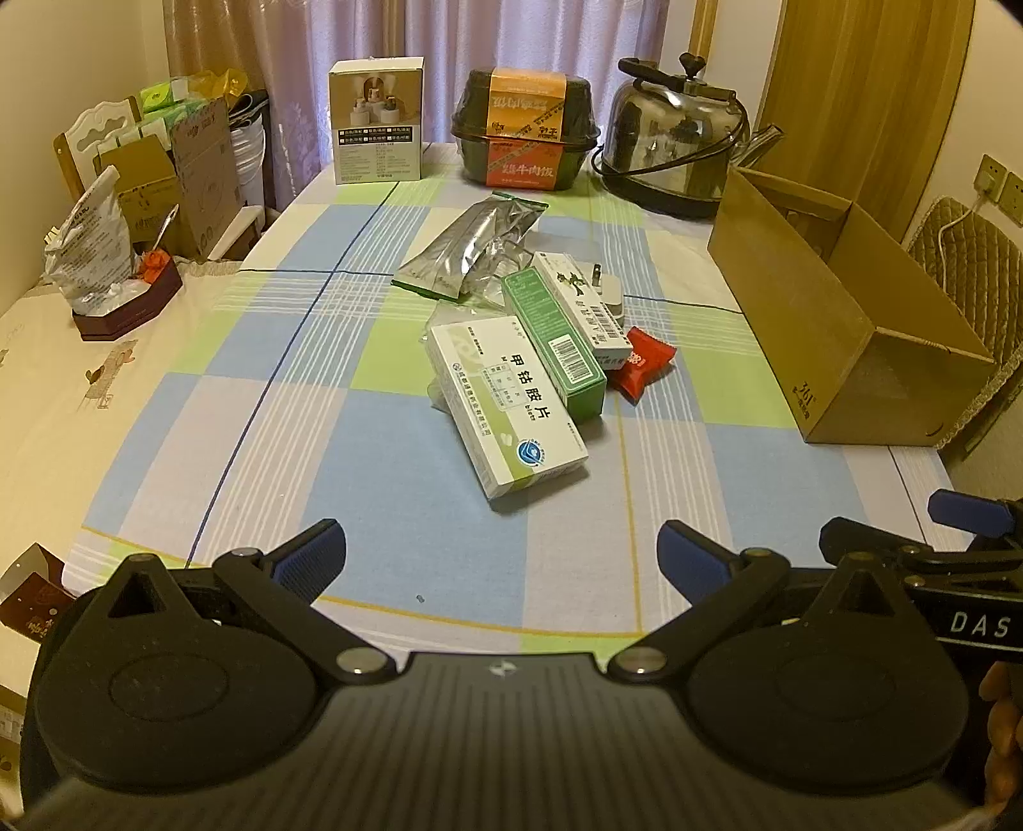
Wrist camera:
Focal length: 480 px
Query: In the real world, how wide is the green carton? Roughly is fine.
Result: Around 3 cm, I'd say.
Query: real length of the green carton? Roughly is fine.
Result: Looks like 13 cm.
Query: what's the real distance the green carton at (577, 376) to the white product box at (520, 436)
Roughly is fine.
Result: approx 6 cm
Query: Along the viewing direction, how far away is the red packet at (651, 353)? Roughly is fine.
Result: 40 cm or so.
